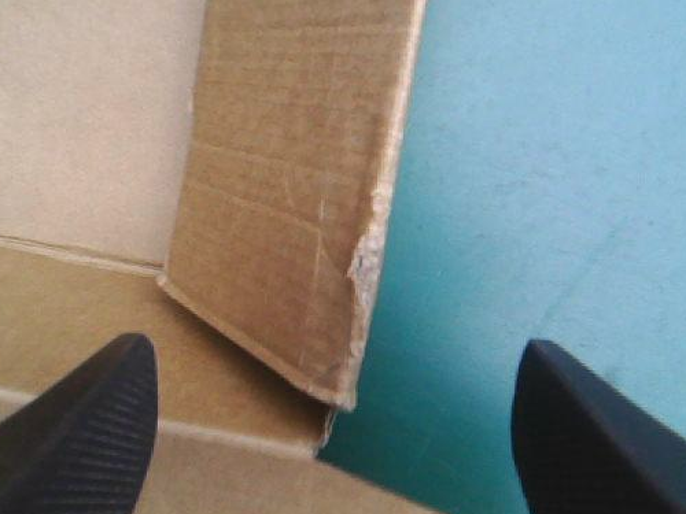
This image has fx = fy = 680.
Kindly provide the distance between the spot at pixel 622,311 and the spot at pixel 78,93.
a. 4.9in b. 8.5in
Answer: b.
Tell me how far into the scene the spot at pixel 622,311 sits, measured from the camera.
a. 21.2in b. 10.0in c. 2.2in d. 4.7in
Answer: b.
For the spot at pixel 198,14 and the spot at pixel 110,403, how much farther from the camera is the first?
a. 10.3in b. 33.8in c. 18.7in d. 5.7in
Answer: d.
